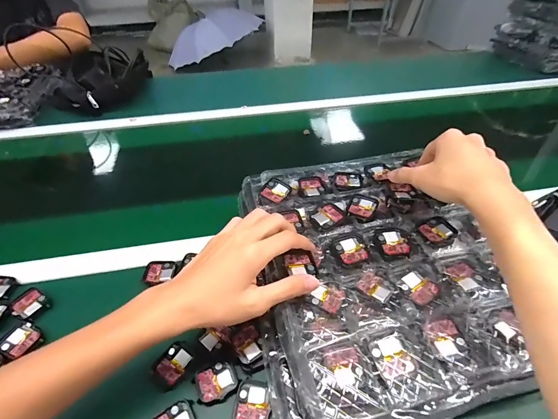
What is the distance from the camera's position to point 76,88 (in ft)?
2.689

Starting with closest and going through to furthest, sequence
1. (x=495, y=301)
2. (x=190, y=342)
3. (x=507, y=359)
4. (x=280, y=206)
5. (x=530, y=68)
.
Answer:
1. (x=507, y=359)
2. (x=495, y=301)
3. (x=190, y=342)
4. (x=280, y=206)
5. (x=530, y=68)

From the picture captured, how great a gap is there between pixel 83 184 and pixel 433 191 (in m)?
1.471

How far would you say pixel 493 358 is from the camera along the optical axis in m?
0.287

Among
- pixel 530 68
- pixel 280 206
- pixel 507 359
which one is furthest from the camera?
pixel 530 68

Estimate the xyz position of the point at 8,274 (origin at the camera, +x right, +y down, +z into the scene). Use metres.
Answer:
(-0.388, 0.094, 0.452)

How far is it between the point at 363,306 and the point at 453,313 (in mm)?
88

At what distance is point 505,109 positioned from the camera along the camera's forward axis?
1.069 meters

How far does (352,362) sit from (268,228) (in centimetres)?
15.3

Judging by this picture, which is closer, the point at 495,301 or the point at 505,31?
the point at 495,301

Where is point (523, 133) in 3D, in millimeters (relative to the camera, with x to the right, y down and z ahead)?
(890, -277, 1148)

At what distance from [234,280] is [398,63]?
1.461 meters

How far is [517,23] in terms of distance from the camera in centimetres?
105.1

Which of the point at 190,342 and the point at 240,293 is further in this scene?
the point at 190,342

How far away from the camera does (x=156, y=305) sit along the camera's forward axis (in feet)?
0.948

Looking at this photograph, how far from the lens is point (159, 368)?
0.356m

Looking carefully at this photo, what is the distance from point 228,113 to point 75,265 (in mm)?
544

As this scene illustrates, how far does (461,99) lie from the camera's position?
1.246 meters

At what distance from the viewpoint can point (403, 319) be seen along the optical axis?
0.322 meters

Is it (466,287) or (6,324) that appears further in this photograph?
(6,324)

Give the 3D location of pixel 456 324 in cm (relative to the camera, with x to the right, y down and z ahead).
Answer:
(17.7, 11.4, 31.3)

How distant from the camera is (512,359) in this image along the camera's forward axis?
0.281 meters

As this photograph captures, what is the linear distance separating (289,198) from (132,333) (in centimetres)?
25.7
